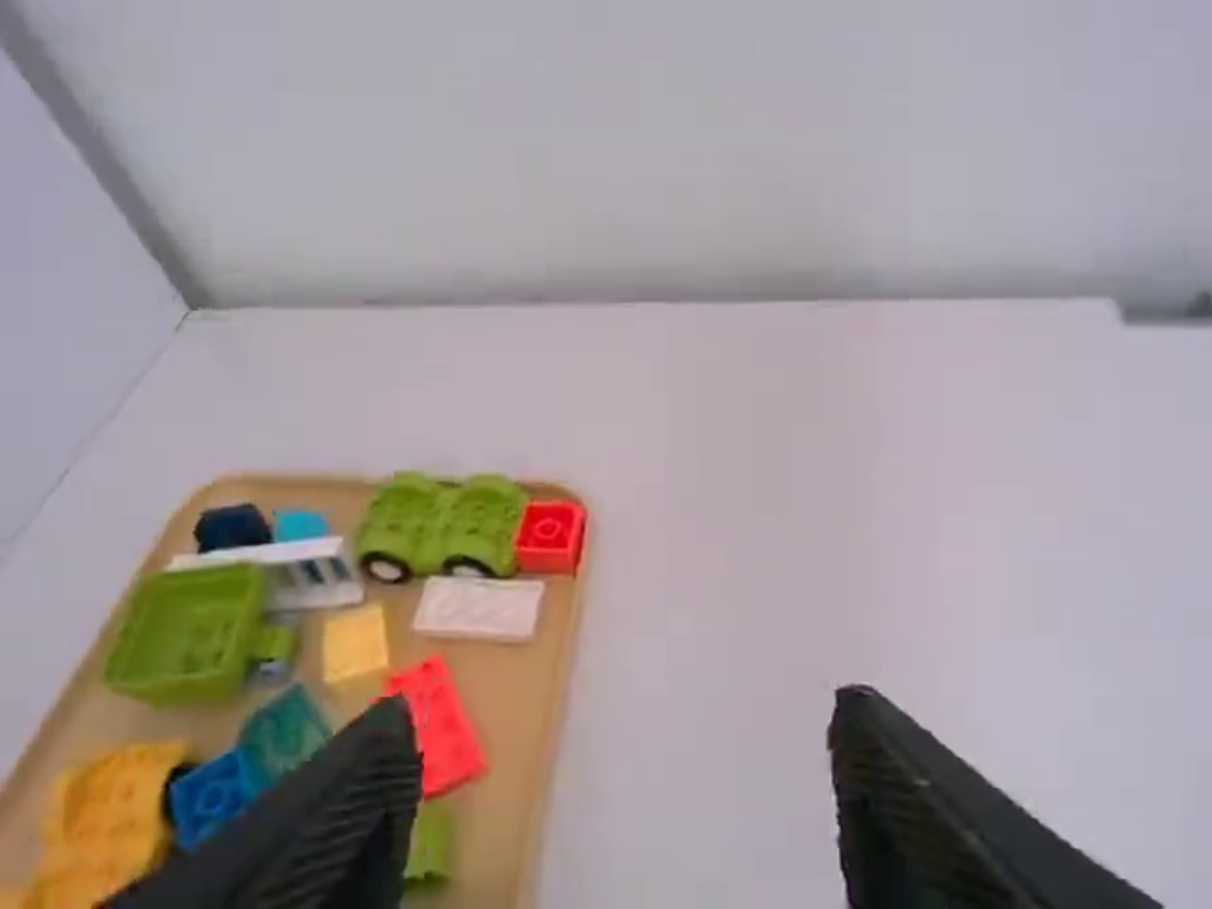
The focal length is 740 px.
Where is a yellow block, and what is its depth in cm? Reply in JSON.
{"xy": [355, 646], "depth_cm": 37.3}
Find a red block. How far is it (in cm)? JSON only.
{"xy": [552, 536], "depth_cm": 40.0}
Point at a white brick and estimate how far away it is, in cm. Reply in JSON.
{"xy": [478, 606], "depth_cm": 38.7}
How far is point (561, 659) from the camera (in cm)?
37.2
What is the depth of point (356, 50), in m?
0.469
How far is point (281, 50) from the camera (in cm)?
47.5
